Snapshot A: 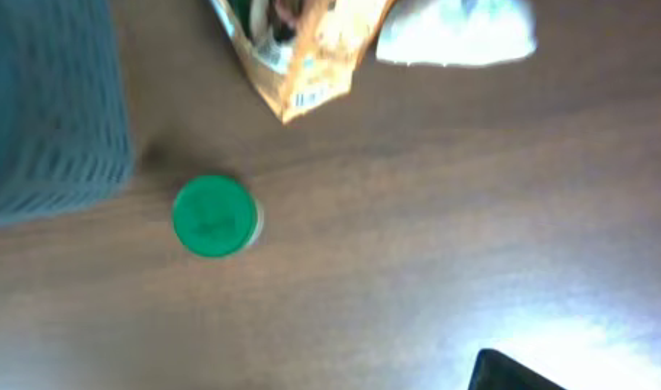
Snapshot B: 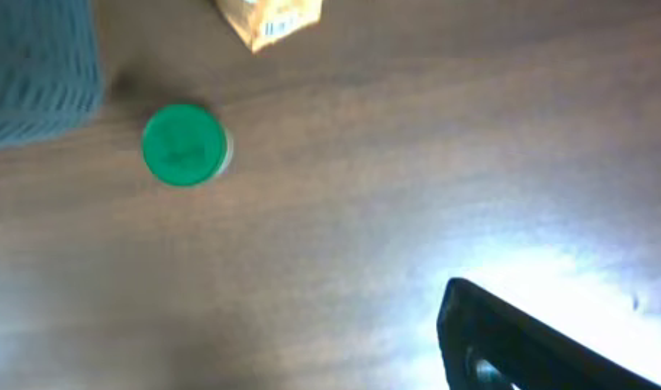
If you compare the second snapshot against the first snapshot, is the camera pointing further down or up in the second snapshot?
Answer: down
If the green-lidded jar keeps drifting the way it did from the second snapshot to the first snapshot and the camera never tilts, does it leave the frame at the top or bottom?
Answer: bottom
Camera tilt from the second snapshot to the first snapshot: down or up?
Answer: up
